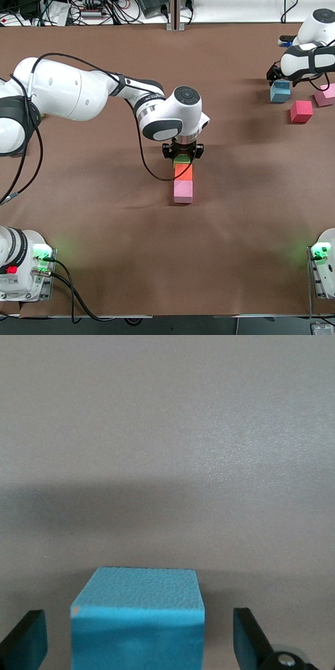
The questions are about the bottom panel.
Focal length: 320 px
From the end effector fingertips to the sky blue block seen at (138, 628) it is 1.1 inches.
